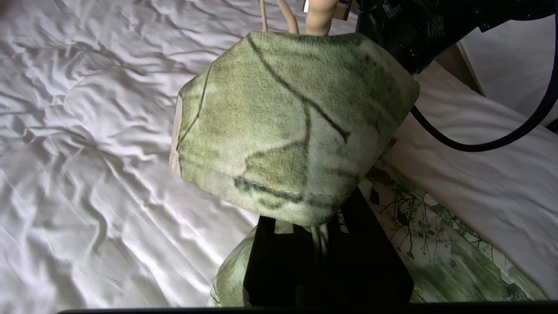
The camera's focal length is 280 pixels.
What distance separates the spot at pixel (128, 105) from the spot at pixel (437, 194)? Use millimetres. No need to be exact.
roughly 470 mm
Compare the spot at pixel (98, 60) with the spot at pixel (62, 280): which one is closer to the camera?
The closer one is the spot at pixel (62, 280).
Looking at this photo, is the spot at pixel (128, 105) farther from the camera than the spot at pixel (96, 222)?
Yep.
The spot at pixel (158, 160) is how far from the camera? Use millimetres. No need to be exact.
About 388 mm.
